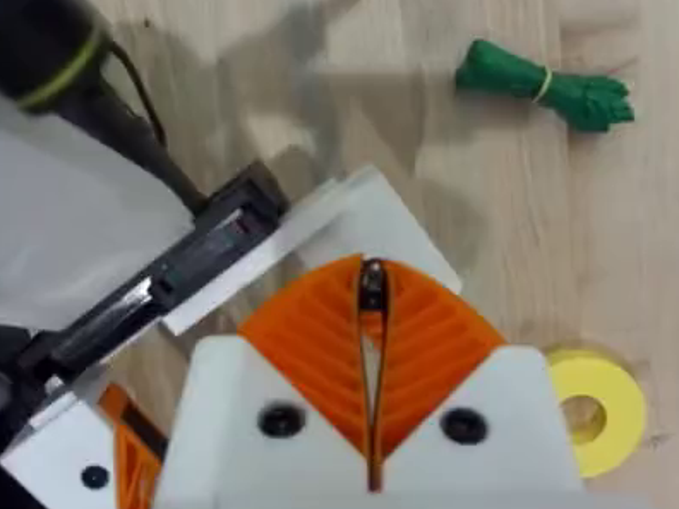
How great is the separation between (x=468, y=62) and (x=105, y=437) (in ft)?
0.885

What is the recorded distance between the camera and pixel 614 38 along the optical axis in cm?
36.9

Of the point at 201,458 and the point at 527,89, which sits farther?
the point at 527,89

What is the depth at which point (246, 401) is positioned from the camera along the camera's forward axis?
0.143 m

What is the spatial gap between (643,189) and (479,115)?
0.115 metres

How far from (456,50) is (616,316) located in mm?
201

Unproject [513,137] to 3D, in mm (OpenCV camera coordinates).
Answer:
(106, -71, 382)

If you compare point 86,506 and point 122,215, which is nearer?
point 122,215

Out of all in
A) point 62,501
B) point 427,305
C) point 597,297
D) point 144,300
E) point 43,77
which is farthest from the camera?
point 597,297

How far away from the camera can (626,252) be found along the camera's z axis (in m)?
0.399

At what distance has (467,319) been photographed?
6.68 inches

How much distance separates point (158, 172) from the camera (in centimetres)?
20.7

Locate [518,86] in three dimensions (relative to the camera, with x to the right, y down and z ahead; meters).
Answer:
(0.102, -0.096, 0.356)

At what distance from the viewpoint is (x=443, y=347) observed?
163 millimetres

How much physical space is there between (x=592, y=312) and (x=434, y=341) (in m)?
0.283

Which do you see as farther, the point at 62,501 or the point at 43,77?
the point at 62,501

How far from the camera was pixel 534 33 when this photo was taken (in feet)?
1.207

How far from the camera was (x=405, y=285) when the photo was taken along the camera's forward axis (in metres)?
0.177

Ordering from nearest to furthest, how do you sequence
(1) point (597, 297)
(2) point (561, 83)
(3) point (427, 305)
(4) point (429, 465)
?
(4) point (429, 465) < (3) point (427, 305) < (2) point (561, 83) < (1) point (597, 297)

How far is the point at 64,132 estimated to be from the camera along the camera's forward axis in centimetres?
14.6

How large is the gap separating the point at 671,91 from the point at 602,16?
2.48 inches

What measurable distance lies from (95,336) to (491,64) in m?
0.254

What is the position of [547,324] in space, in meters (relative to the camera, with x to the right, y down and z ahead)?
(0.137, 0.046, 0.410)
